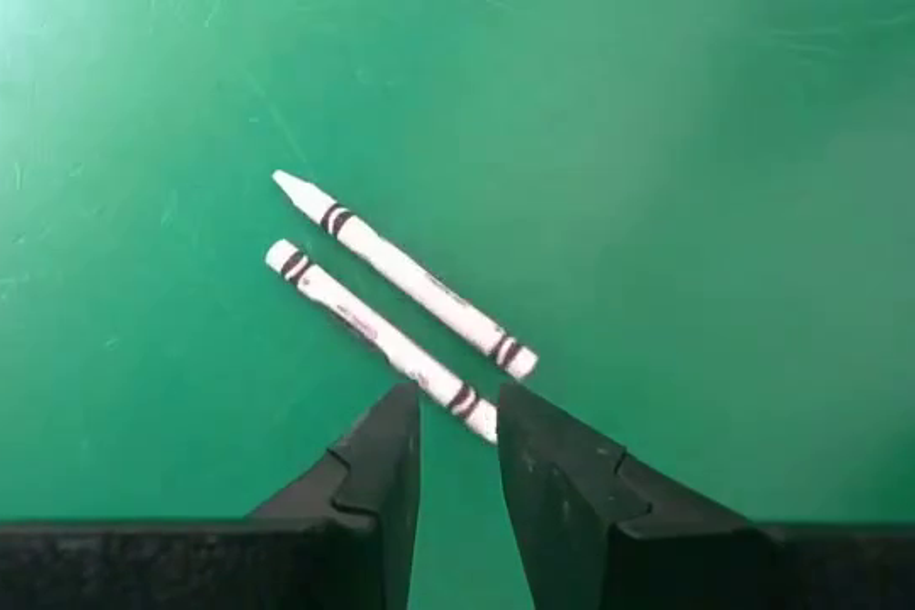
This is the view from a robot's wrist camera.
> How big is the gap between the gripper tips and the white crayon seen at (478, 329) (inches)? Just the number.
2
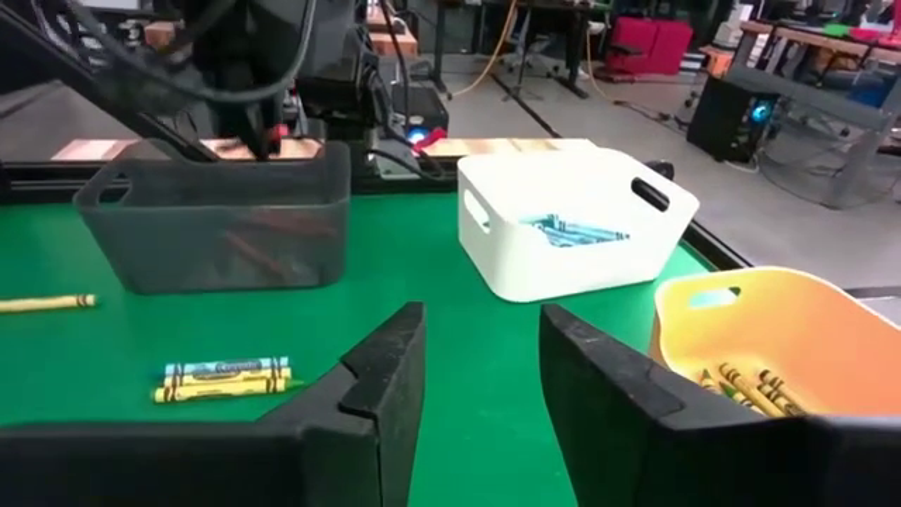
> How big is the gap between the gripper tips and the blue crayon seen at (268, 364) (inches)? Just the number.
10
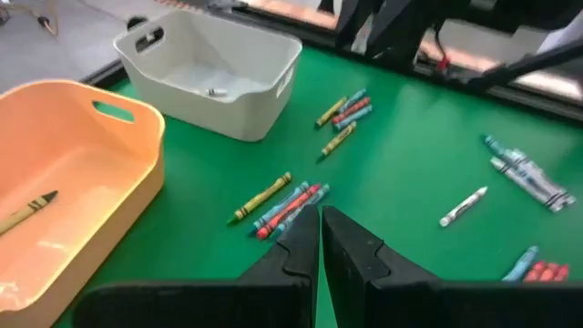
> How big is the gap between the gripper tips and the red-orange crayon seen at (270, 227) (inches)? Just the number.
7
